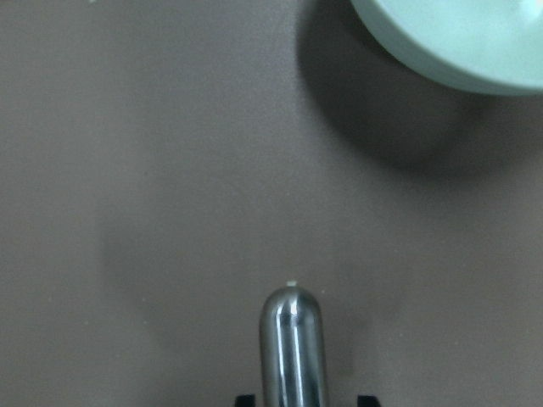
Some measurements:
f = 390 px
- What distance separates point (316, 357) from the camera (cm)? No need to be exact. Tell me briefly.
- 15 centimeters.
- Please tell me the depth of point (20, 370) as seen from the camera. I need it in cm. No need to be exact. Tell me briefly.
- Maybe 18 centimeters.
- Looking at this photo, what's the depth of point (250, 372) (cm)? No need to be exact. Tell me briefly.
- Maybe 17 centimeters.
- Estimate the distance from the camera to point (148, 348). I need it in cm. No need to be exact. Tell me briefly.
- Roughly 18 centimeters.
- Camera-to-point (355, 184) range (cm)? No need to be exact. Answer in a sentence.
- I'd estimate 17 centimeters.
- Distance between point (316, 357) and point (366, 263) please
I need it in cm. No need to be exact. Tell me briefly.
- Looks like 5 centimeters.
